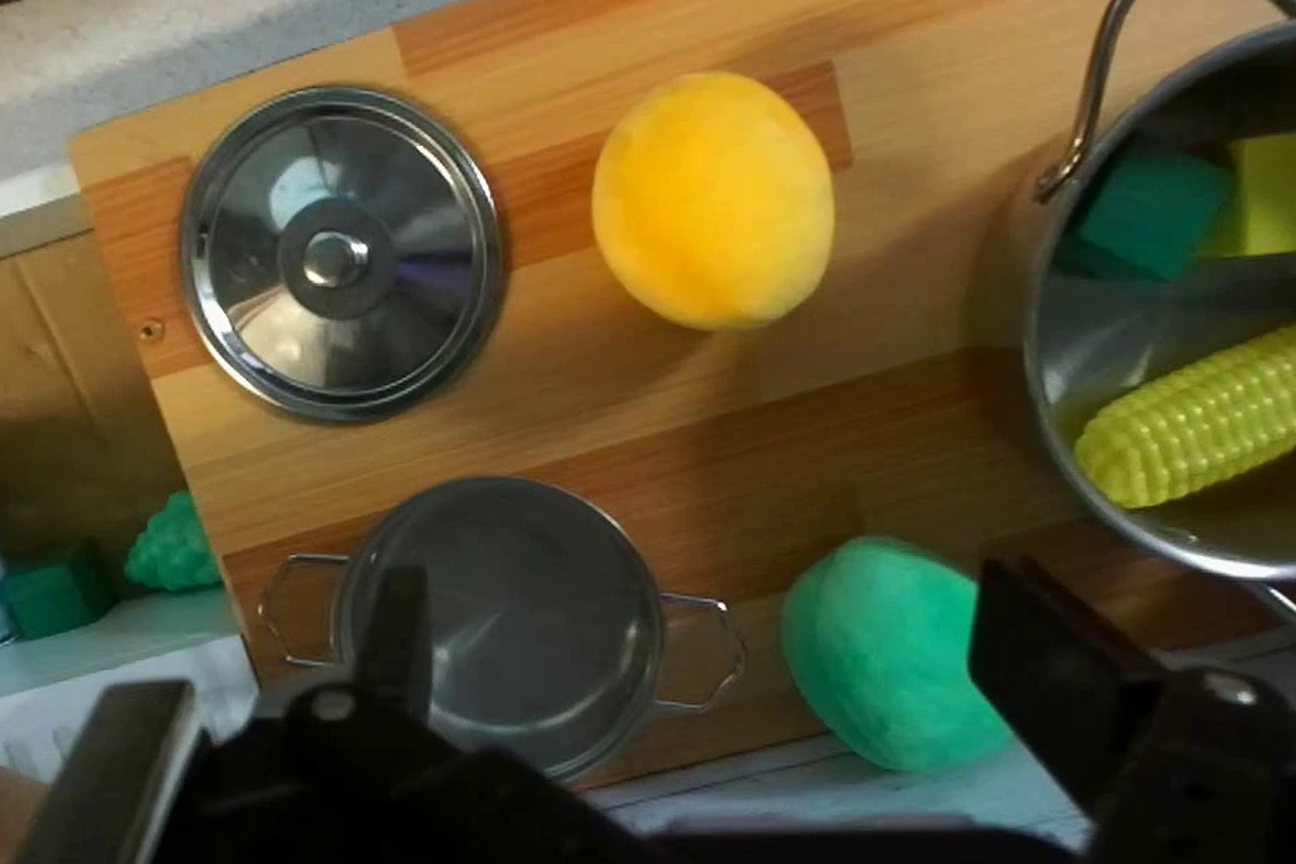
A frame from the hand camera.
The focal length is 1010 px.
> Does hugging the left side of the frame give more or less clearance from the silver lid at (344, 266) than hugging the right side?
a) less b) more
a) less
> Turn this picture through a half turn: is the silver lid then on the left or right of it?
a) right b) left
a) right
